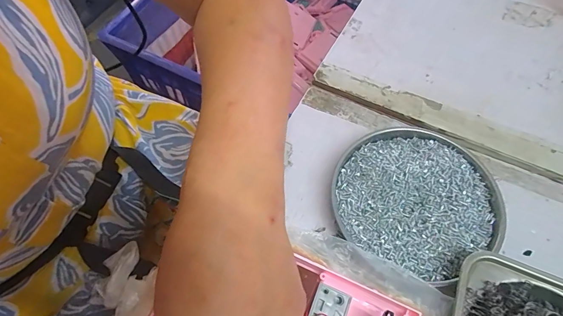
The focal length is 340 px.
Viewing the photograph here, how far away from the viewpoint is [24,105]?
18.7cm

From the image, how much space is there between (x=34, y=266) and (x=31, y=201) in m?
0.130

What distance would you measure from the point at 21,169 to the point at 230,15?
0.162m

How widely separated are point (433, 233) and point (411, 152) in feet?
0.246

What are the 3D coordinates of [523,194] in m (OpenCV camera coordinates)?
(0.217, 0.033, 0.304)

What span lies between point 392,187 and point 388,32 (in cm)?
20.9

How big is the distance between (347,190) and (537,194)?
172 mm

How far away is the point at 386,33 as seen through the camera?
40.0cm

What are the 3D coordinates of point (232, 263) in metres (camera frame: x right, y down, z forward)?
(-0.022, 0.048, 0.155)

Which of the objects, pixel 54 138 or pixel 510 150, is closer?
pixel 54 138

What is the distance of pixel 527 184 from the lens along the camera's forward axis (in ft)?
1.010

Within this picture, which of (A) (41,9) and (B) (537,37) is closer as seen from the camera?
(A) (41,9)

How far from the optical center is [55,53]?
199mm

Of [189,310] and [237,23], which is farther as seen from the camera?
[237,23]

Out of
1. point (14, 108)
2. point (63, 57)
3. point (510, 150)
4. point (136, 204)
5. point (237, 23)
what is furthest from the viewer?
point (136, 204)

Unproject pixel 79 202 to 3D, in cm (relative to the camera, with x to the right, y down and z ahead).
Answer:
(-17.5, 3.9, 29.4)

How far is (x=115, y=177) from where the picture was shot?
350 mm

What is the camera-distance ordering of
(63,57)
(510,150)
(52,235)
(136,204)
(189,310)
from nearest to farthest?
(189,310) → (63,57) → (52,235) → (510,150) → (136,204)

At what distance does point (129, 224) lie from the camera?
0.352m

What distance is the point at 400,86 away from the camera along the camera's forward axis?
1.164 feet

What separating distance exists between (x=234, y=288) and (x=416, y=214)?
0.185 metres

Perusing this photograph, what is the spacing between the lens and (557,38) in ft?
1.272

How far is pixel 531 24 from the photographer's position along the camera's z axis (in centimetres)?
40.4
